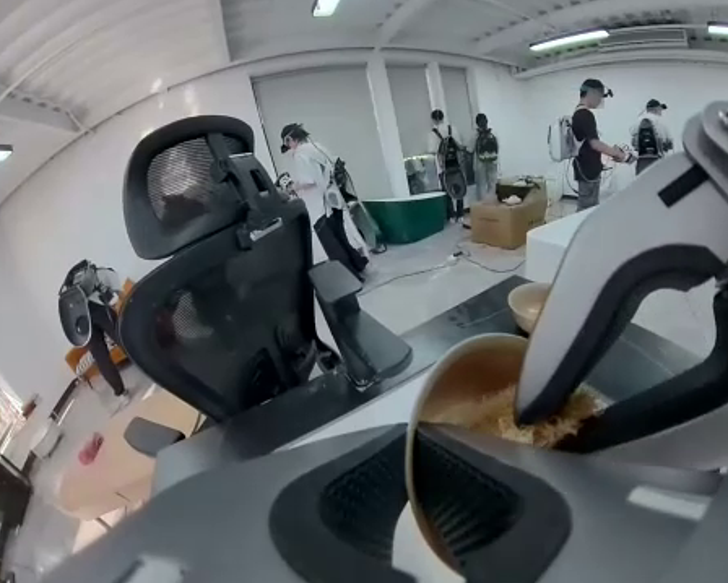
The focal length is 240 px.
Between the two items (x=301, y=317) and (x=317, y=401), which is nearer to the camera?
(x=317, y=401)

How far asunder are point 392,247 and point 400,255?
0.326 metres

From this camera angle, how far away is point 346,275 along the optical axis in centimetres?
26.6

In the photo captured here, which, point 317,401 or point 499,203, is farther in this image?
point 499,203

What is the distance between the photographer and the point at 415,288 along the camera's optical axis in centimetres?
206.8

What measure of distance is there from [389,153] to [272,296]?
3.338m

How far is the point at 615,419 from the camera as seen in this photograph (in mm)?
48

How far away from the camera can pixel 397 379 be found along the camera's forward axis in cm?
34.1

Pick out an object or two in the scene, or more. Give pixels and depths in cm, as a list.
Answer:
- brown bowl [459,384]: 12.6 cm

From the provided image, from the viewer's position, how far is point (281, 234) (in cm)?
54.3

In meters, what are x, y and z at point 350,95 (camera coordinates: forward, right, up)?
(2.825, -0.277, 2.609)

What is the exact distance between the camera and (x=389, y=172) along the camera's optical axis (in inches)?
131.64

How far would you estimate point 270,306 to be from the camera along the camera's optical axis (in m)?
0.559

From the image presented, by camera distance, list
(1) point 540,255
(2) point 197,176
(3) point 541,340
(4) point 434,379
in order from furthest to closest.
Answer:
1. (1) point 540,255
2. (2) point 197,176
3. (4) point 434,379
4. (3) point 541,340

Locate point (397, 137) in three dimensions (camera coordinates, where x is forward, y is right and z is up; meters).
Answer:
(3.099, 0.396, 2.158)

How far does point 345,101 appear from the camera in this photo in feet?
9.338

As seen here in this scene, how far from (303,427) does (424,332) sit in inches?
9.68

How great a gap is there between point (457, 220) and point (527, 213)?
51.19 inches
